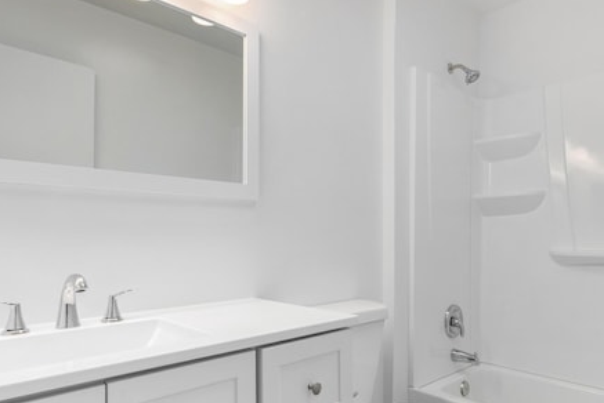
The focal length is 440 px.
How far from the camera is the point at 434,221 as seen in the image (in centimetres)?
218

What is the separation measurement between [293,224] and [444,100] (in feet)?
3.80

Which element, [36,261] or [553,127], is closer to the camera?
[36,261]

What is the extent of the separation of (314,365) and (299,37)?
123 centimetres

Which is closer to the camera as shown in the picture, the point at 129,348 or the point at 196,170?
the point at 129,348

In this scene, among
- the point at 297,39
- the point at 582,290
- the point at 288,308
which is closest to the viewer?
the point at 288,308

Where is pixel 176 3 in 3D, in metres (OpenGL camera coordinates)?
(-0.37, 0.58, -1.38)

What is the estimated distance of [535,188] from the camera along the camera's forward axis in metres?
2.30

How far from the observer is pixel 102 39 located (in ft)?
4.16

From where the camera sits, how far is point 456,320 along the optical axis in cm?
221

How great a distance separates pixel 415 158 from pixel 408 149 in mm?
52

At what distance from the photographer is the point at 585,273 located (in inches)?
82.9

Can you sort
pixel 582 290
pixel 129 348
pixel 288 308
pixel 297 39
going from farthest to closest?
pixel 582 290 > pixel 297 39 > pixel 288 308 > pixel 129 348

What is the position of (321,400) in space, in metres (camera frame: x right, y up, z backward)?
(0.05, -0.51, -1.08)

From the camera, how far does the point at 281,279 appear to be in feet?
5.30

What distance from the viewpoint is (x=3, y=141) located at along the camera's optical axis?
42.3 inches

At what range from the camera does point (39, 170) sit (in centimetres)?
110

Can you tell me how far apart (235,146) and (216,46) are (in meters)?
0.33

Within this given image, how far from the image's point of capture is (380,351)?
5.73ft

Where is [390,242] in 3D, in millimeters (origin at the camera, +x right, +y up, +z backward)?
(409, -191, -2014)

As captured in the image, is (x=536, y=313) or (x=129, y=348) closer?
(x=129, y=348)

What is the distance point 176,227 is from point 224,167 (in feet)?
0.83

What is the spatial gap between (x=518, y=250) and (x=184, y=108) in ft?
6.18
